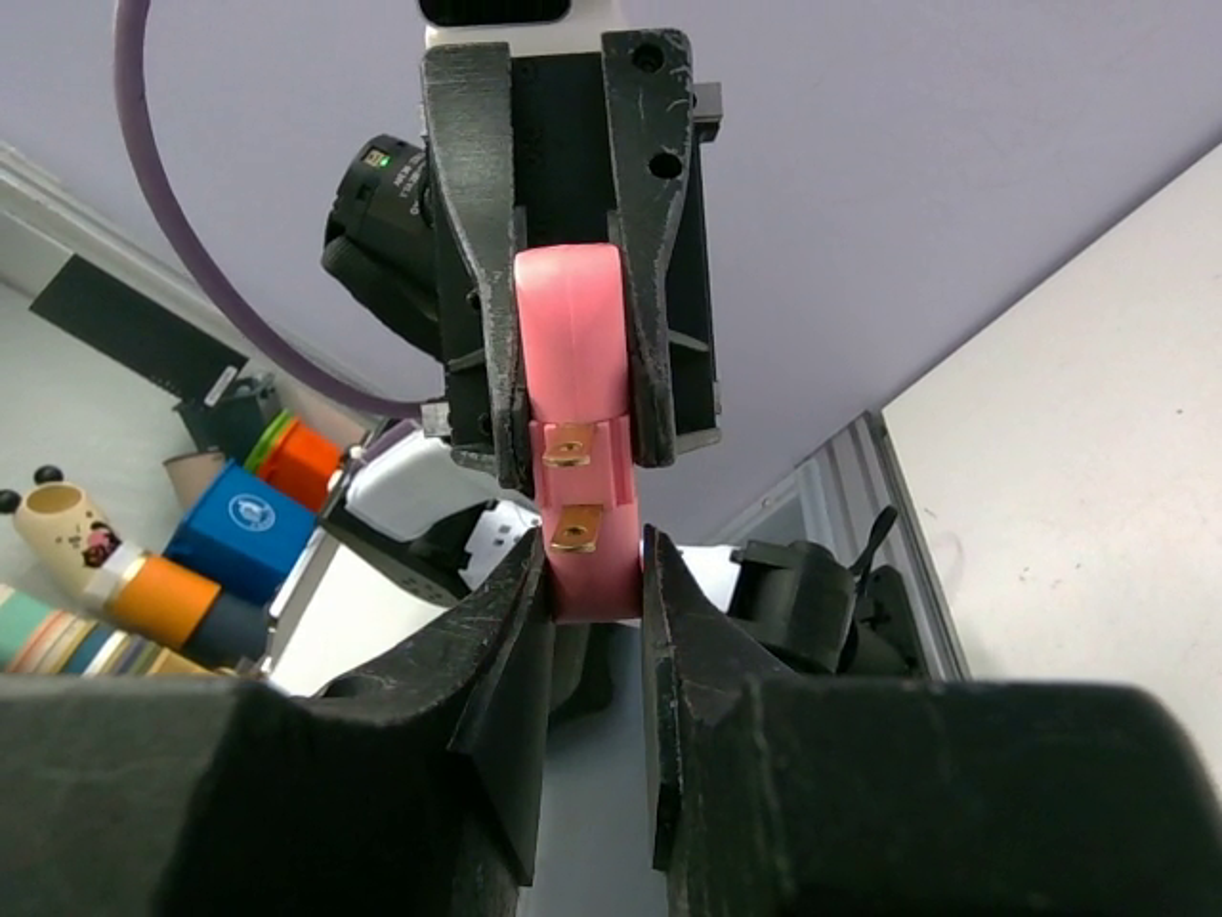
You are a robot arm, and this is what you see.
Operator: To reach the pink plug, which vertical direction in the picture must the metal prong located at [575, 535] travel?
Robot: Up
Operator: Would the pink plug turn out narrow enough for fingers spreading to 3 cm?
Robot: Yes
